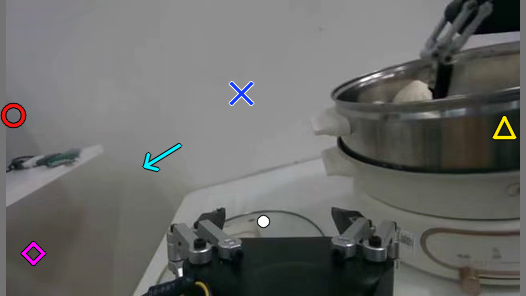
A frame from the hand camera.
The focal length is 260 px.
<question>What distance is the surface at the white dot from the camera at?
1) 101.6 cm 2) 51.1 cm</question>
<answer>2) 51.1 cm</answer>
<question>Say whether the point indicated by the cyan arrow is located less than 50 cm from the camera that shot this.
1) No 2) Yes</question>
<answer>1) No</answer>
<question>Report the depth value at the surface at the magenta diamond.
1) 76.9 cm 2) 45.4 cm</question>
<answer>1) 76.9 cm</answer>
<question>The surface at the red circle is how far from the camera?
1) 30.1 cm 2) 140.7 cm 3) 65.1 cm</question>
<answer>3) 65.1 cm</answer>
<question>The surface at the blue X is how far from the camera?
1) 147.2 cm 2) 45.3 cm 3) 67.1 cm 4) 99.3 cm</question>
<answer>3) 67.1 cm</answer>
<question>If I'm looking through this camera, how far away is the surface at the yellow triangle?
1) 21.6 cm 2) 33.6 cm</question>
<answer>1) 21.6 cm</answer>
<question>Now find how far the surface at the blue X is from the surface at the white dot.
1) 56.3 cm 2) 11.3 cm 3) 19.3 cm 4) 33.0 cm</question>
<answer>4) 33.0 cm</answer>
